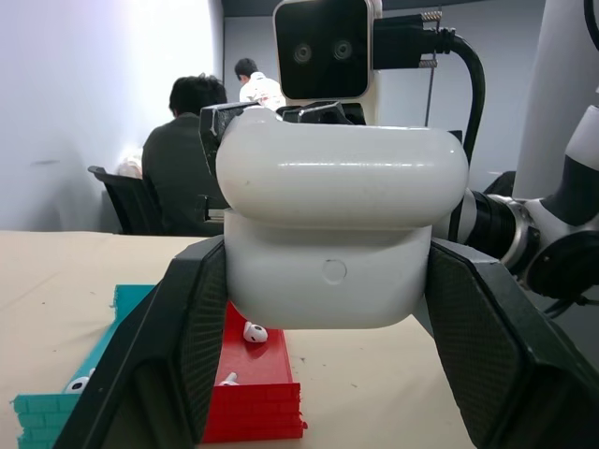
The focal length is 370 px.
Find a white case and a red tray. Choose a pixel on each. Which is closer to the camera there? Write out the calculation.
White case: at (342, 233), depth ≈ 8.6 cm
Red tray: at (256, 375), depth ≈ 27.8 cm
Comparison: 8.6 < 27.8
Answer: white case
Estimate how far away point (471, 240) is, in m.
0.26
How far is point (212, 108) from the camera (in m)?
0.10
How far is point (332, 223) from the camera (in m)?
0.08
